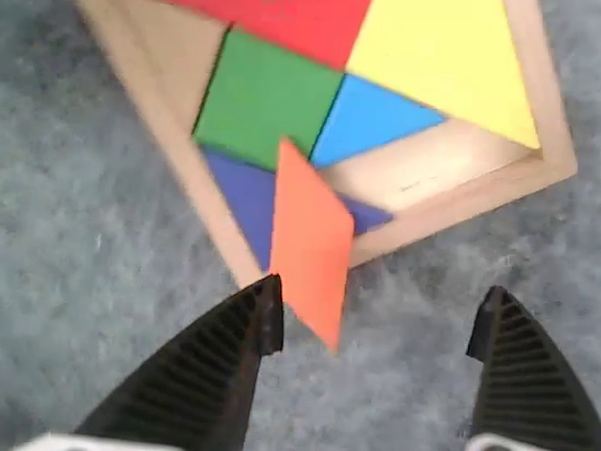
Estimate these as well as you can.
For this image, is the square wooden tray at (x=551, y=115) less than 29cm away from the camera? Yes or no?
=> yes
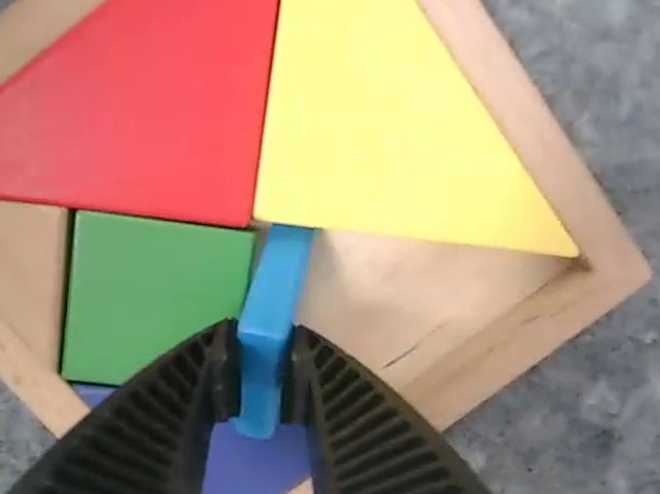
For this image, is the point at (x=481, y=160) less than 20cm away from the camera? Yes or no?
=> yes
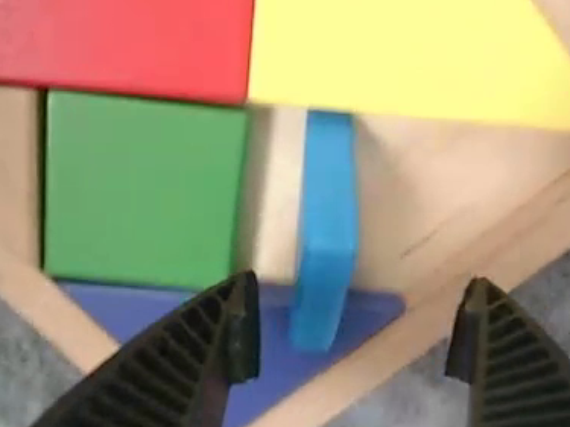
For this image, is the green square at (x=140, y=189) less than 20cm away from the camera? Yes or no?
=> yes
